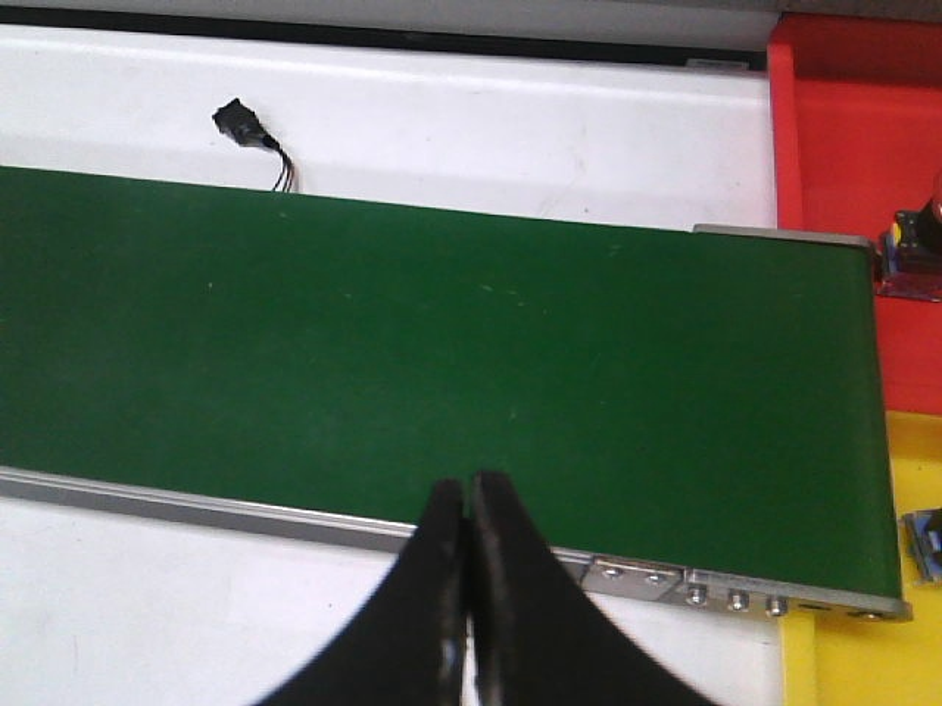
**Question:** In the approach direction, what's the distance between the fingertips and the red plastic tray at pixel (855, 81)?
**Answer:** 38.0 centimeters

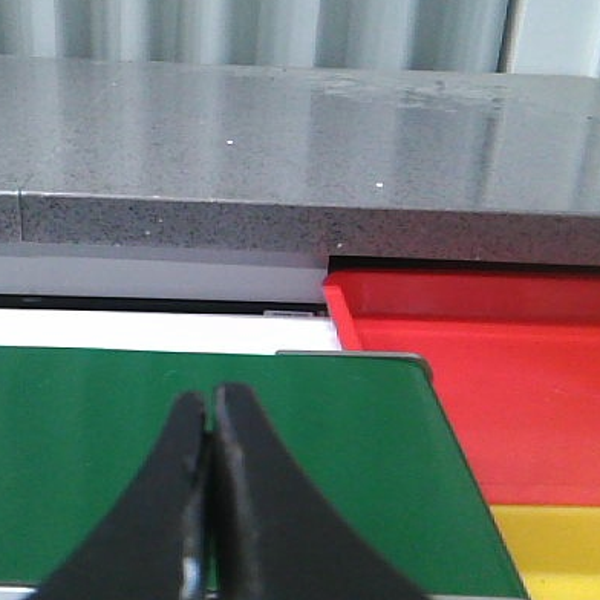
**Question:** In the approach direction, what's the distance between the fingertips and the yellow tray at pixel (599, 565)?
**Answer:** 17.2 centimeters

